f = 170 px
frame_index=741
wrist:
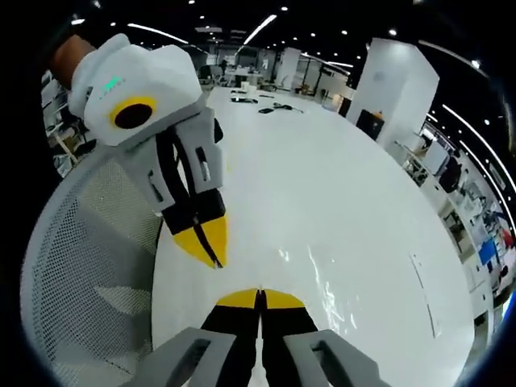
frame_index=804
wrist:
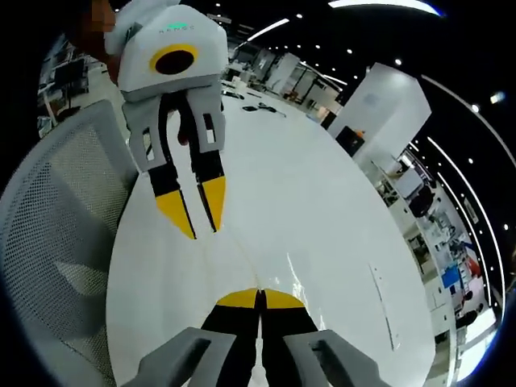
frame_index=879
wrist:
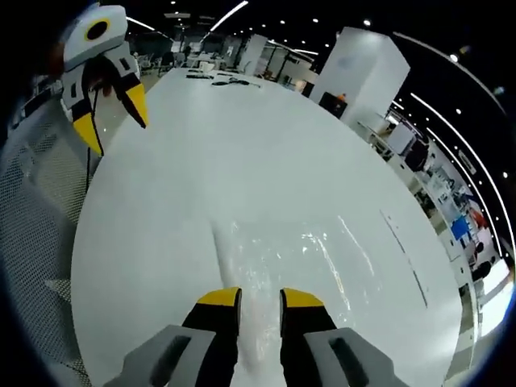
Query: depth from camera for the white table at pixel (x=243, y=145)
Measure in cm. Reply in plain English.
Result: It's about 33.2 centimeters away.
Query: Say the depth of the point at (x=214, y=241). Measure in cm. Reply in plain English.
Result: That's 18.1 centimeters.
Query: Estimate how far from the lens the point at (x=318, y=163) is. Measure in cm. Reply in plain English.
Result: Roughly 39.8 centimeters from the viewpoint.
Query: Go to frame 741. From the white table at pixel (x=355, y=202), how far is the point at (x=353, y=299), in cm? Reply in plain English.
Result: roughly 27.6 centimeters
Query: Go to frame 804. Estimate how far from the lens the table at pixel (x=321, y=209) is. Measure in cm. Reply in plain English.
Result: It's roughly 46.8 centimeters from the lens.
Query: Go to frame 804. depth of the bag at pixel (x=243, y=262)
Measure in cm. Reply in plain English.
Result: Approximately 26.0 centimeters.
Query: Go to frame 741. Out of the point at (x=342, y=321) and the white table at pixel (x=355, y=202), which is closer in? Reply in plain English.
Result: It's the point at (x=342, y=321).
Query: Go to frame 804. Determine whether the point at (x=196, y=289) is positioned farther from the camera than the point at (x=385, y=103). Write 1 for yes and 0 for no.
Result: 0
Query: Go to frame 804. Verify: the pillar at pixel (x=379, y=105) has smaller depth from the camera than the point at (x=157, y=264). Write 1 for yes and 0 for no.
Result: 0
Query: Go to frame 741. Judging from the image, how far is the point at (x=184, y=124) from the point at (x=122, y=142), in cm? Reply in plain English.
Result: It comes to 5.0 centimeters.
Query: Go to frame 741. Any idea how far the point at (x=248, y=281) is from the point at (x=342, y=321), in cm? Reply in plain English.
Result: Straight line: 17.0 centimeters.
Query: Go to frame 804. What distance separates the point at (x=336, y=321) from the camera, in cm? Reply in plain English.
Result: I'd estimate 25.1 centimeters.
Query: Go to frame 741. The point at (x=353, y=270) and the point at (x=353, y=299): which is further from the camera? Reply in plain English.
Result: The point at (x=353, y=270), by depth.
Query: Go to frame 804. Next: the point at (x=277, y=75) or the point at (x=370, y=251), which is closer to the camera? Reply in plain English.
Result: The closer one is the point at (x=370, y=251).
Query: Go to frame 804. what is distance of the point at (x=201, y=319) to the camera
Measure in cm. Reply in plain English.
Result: About 17.6 centimeters from the camera.
